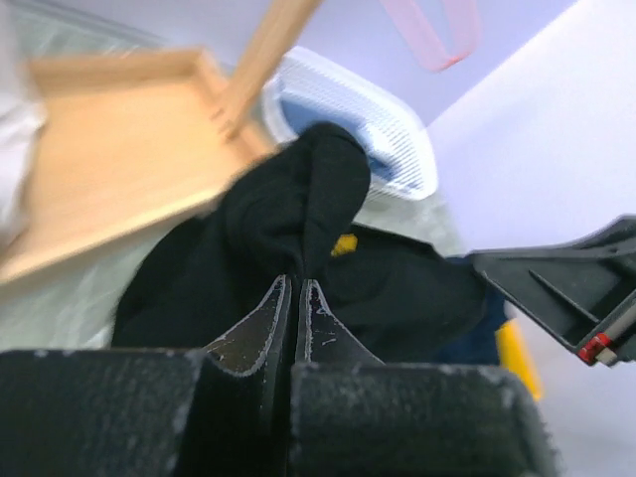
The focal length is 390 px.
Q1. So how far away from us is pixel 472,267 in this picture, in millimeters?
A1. about 271 mm

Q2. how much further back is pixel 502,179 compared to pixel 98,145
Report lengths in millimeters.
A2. about 340 mm

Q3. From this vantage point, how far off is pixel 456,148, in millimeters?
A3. about 923 mm

